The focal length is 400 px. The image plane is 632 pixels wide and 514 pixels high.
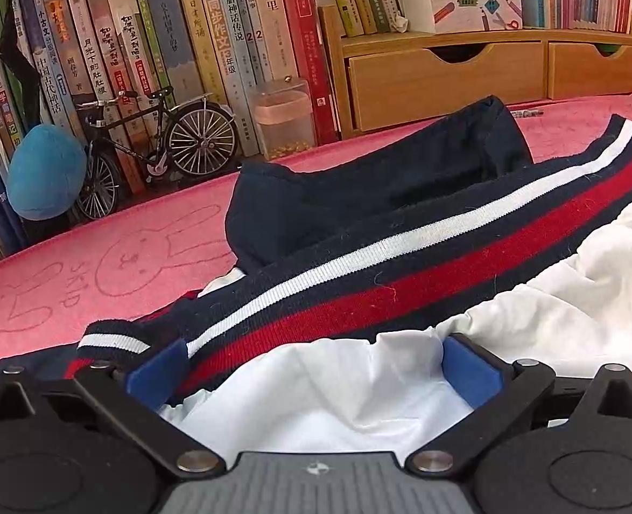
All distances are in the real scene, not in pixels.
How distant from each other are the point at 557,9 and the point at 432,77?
0.215 m

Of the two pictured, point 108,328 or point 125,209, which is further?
point 125,209

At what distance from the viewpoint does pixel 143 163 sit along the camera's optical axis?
0.329 meters

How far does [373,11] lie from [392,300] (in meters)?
0.341

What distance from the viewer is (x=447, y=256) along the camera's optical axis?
15.3 cm

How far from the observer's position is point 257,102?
13.07 inches

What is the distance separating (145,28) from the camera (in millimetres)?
284

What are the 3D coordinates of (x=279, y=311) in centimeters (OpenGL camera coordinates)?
(-1.3, -2.0, -14.5)

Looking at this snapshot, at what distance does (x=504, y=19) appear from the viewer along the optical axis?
32.3cm

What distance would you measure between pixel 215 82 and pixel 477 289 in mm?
295

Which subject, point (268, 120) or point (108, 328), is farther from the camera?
point (268, 120)

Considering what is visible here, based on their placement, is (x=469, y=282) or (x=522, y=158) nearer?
(x=469, y=282)

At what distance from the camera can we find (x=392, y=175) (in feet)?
0.807

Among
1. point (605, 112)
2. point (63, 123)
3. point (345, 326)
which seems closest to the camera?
point (345, 326)

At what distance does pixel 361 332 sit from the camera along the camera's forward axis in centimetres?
13.8

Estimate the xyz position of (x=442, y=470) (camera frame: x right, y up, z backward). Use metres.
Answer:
(0.020, -0.034, -0.055)

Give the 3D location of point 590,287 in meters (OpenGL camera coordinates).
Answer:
(0.108, -0.013, -0.132)

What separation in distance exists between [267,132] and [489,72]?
0.229 meters

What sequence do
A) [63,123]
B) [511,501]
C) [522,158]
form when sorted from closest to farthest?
[511,501] → [522,158] → [63,123]

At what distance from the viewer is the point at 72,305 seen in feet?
0.750

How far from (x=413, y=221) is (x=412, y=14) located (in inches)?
11.34

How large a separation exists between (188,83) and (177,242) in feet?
0.517

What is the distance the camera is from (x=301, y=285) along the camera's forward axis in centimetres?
15.2
